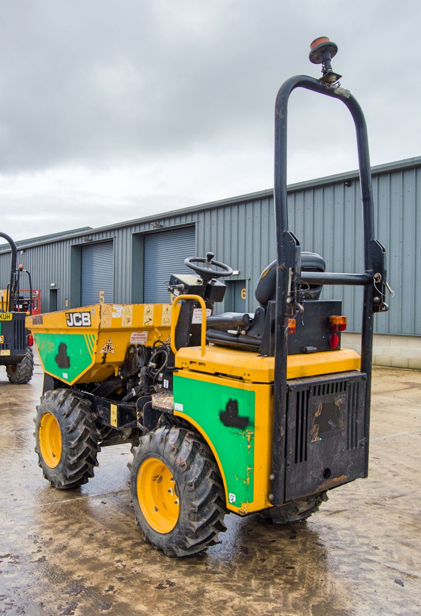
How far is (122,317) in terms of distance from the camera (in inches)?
160

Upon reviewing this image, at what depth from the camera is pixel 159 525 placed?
3.25m

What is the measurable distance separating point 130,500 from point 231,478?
1606 mm

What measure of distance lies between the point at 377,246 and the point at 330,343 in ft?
2.15

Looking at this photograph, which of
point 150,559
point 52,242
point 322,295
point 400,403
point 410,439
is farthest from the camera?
point 52,242

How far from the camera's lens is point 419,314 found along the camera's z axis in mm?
11867

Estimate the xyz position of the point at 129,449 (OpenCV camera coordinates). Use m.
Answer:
(-0.89, 1.55, 5.66)

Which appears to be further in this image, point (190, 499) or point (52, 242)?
point (52, 242)

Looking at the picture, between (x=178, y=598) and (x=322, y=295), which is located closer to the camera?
(x=178, y=598)

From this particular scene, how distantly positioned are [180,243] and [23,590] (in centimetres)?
1693

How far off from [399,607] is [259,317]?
1.67m

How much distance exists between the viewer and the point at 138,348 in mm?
4223

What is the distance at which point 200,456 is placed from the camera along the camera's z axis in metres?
2.95

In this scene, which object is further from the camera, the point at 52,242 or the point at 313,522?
the point at 52,242

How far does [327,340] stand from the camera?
321cm

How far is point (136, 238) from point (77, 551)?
60.2 feet

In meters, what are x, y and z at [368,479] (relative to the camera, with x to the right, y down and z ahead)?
(1.45, 1.57, 4.73)

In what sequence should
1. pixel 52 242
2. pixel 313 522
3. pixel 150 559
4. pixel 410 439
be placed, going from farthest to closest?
pixel 52 242 > pixel 410 439 > pixel 313 522 > pixel 150 559

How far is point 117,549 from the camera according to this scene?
10.6 ft

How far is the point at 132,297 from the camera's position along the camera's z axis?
20.7 meters

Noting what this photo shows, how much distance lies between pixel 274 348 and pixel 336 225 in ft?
36.8

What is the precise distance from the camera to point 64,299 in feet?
84.6

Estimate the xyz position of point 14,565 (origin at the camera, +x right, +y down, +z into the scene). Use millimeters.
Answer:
(-1144, 1499, 3006)
